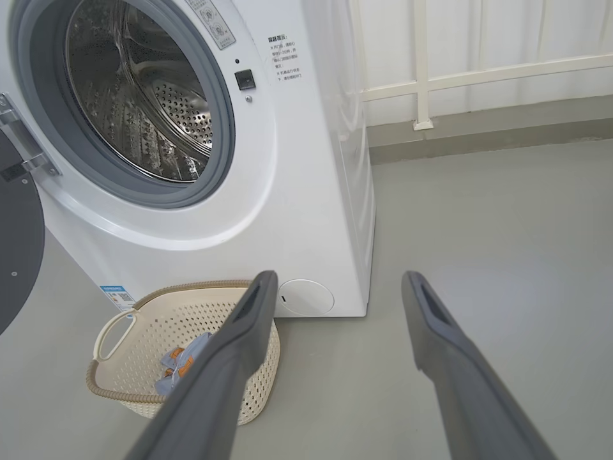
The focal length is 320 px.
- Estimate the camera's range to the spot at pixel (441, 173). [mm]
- 1006 mm.
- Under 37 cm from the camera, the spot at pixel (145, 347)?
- No.
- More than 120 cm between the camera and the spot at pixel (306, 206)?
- No.
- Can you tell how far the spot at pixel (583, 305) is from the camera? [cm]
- 51.0 cm.
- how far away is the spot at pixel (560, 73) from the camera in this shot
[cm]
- 103.7 cm.
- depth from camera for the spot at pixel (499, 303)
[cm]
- 56.1 cm.
